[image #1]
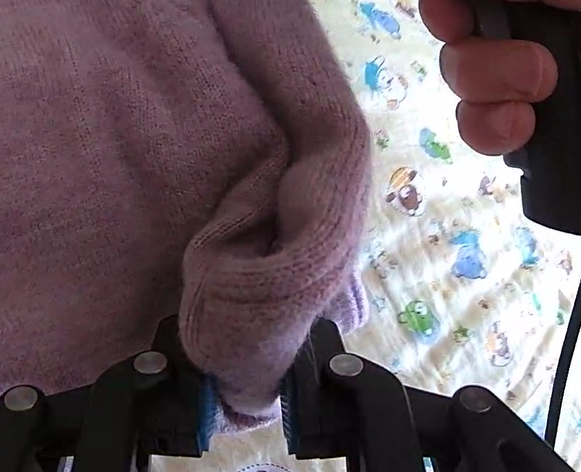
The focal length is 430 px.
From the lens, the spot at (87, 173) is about 11.7 centimeters away.
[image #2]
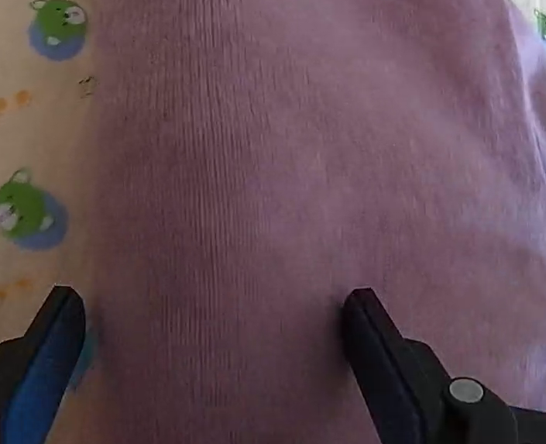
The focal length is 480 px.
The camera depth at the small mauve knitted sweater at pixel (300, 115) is 13.4 centimeters.
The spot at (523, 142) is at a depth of 18.2 centimeters.
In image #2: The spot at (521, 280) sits 16.8 centimeters from the camera.
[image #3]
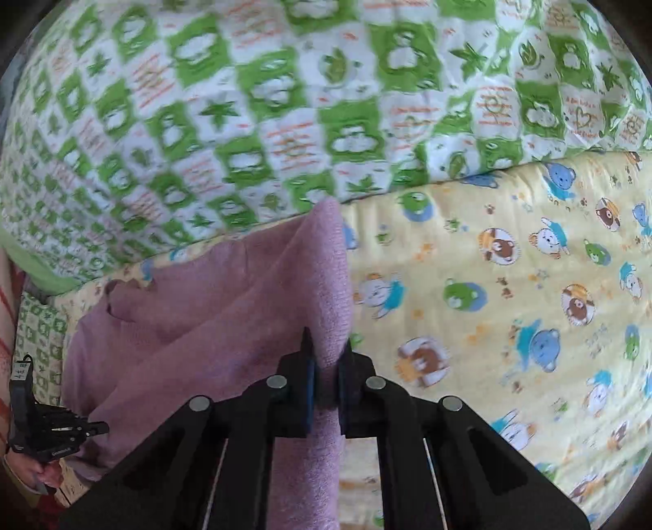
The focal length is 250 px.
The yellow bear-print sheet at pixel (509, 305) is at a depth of 13.2 centimeters.
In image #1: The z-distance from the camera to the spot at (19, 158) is 10.8 centimeters.
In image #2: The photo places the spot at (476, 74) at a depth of 17.7 centimeters.
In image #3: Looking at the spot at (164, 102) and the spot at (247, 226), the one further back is the spot at (247, 226).
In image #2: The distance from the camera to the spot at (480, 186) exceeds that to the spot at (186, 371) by 6.0 centimeters.
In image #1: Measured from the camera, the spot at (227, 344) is 8.6 centimeters away.
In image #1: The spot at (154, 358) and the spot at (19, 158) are 7.4 centimeters apart.
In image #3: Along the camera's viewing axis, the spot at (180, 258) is 22.9 centimeters out.
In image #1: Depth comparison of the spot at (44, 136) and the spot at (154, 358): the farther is the spot at (44, 136).
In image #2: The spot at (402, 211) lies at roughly 14.6 centimeters from the camera.
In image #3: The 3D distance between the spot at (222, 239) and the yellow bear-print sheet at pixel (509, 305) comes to 23.9 centimeters.
